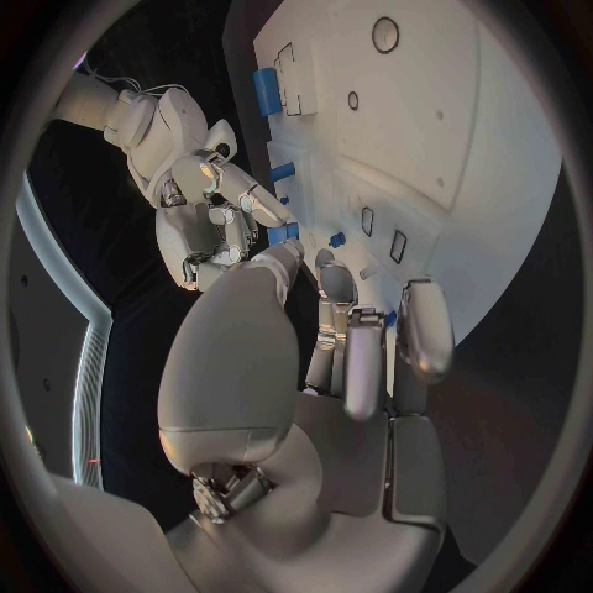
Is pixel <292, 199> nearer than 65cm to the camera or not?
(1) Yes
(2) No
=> 1
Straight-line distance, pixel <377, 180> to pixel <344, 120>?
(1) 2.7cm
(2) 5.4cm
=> 2
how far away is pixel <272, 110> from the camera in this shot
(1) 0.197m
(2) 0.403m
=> 1
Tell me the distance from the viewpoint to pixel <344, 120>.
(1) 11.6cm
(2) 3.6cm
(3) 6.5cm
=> 1
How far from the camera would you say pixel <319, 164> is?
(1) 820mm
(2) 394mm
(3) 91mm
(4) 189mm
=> 4
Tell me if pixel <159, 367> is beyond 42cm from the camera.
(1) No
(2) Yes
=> 2
